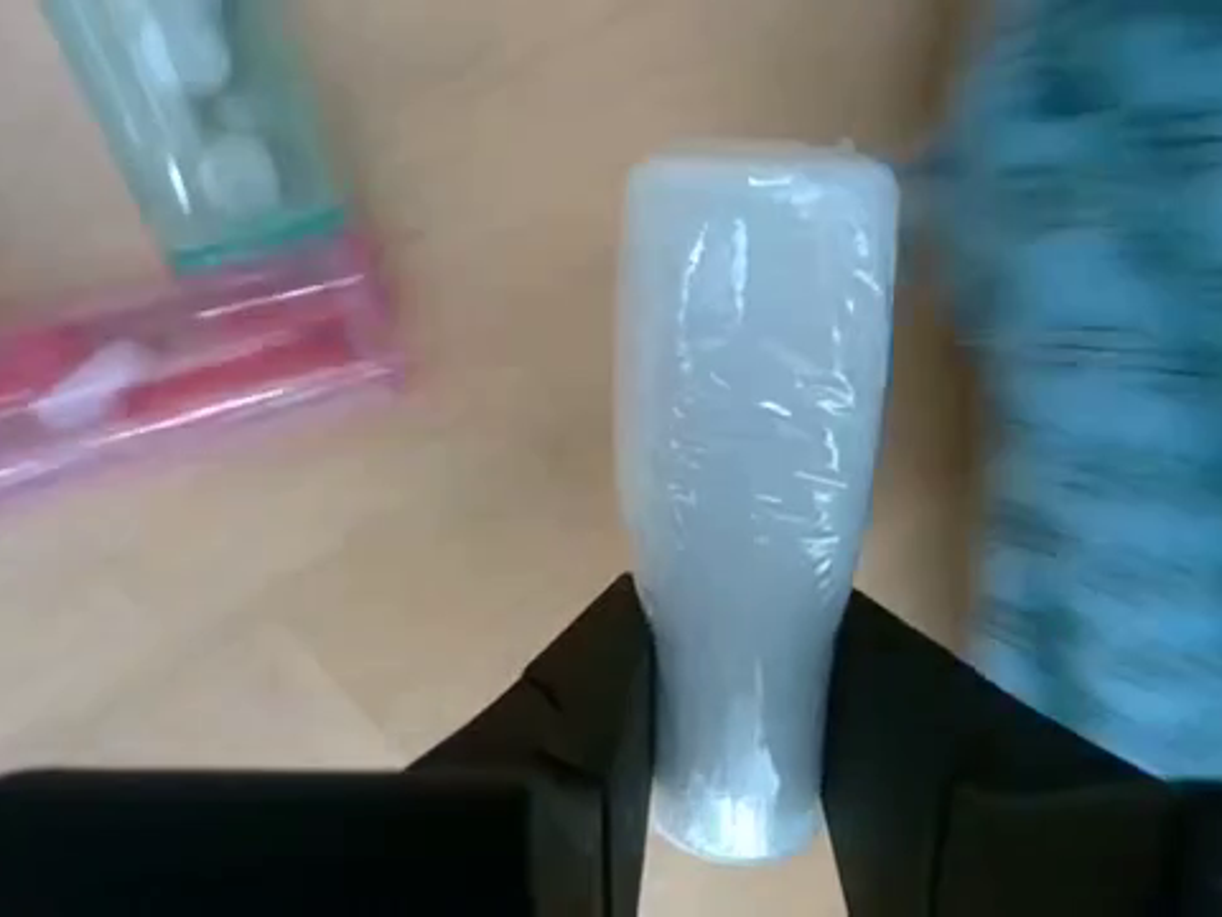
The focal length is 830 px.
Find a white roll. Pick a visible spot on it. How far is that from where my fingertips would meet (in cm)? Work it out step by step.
Where the fingertips would meet: at (712, 612), depth: about 11.0 cm
White roll: at (754, 485), depth: about 7.9 cm
Forward = object depth - fingertip depth = 7.9 - 11.0 = -3.1 cm
Right of the fingertips: about 0.1 cm
Down from the fingertips: about -1.7 cm
Straight-line distance = sqrt(forward^2 + right^2 + down^2) = sqrt((-3.1)^2 + 0.1^2 + (-1.7)^2) = 3.5 cm
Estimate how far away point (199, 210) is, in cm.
11.8
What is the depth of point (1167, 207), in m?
0.11
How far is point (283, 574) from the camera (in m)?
0.15
